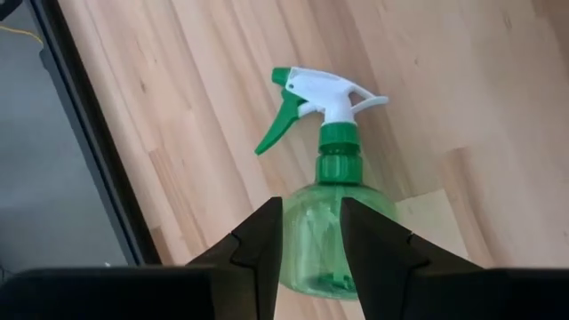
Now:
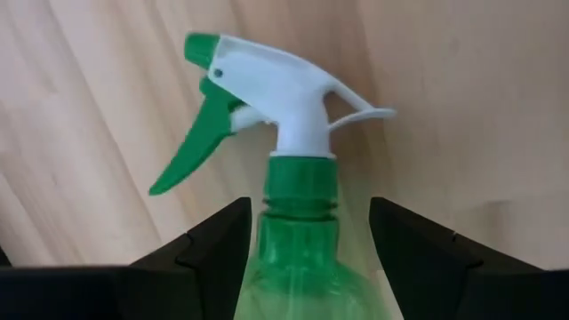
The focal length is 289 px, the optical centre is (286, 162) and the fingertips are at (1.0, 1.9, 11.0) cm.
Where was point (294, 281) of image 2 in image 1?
[339, 185]
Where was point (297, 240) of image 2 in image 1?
[339, 163]
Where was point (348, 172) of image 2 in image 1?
[365, 138]
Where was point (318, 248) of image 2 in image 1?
[351, 168]
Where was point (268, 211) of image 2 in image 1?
[321, 155]
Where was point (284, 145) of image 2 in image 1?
[328, 118]
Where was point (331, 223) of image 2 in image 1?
[358, 158]
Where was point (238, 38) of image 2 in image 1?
[300, 68]
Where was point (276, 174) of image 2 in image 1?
[325, 132]
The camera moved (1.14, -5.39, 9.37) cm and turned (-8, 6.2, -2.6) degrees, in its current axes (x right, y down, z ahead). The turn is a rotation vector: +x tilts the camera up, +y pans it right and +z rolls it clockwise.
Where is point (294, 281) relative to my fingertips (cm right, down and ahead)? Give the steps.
Match in image 1: (339, 185)
Lens distortion: small
With the camera's turn undone = (339, 185) rotated by (8, -6.2, 2.6) degrees = (307, 146)
Shift in y = 146 - 281 = -135 px
Pixels from centre = 146 - 162 = -16 px
Depth = (focal length * move down - pixels from centre * move ahead) / shift = (289 * (-5.39) - (-16) * 9.37) / (-135) = (-1557.71 - (-149.92)) / (-135) = -1407.79 / (-135) = 10.4 cm
Right of the camera = (x - centre x) * depth / focal length = (294 - 286) * 10.4 / 289 = 0.3 cm
Down from the camera = (y - centre y) * depth / focal length = (281 - 162) * 10.4 / 289 = 4.3 cm
Offset = (right, down, depth) - fingertips = (0.3, 4.3, 10.4) - (1.0, 1.9, 11.0) = (-0.7, 2.4, -0.6) cm
Would closing now pinch that exact spot? no
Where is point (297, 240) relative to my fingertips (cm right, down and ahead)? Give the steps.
Match in image 1: (339, 163)
Lens distortion: small
With the camera's turn undone = (339, 163) rotated by (8, -6.2, 2.6) degrees = (308, 124)
Shift in y = 124 - 240 = -116 px
Pixels from centre = 124 - 162 = -38 px
Depth = (focal length * move down - pixels from centre * move ahead) / shift = (289 * (-5.39) - (-38) * 9.37) / (-116) = (-1557.71 - (-356.06)) / (-116) = -1201.65 / (-116) = 10.4 cm
Right of the camera = (x - centre x) * depth / focal length = (297 - 286) * 10.4 / 289 = 0.4 cm
Down from the camera = (y - centre y) * depth / focal length = (240 - 162) * 10.4 / 289 = 2.8 cm
Offset = (right, down, depth) - fingertips = (0.4, 2.8, 10.4) - (1.0, 1.9, 11.0) = (-0.6, 0.9, -0.6) cm
Would closing now pinch that exact spot? yes
